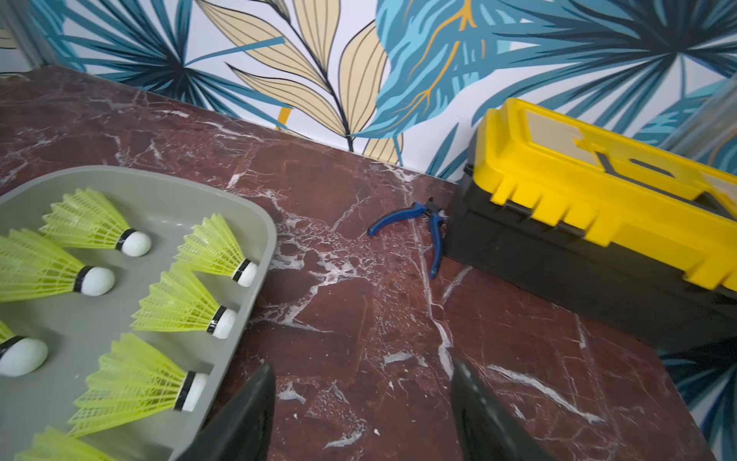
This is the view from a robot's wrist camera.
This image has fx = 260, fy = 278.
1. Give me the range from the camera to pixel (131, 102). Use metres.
Approx. 0.483 metres.
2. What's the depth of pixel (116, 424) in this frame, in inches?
Approx. 7.3 inches.
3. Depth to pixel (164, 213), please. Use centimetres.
Approx. 32.1 centimetres.
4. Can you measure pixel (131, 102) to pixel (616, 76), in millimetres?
Approx. 832 millimetres.
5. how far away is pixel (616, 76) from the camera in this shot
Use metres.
Approx. 0.401 metres.
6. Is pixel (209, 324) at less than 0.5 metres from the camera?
Yes.
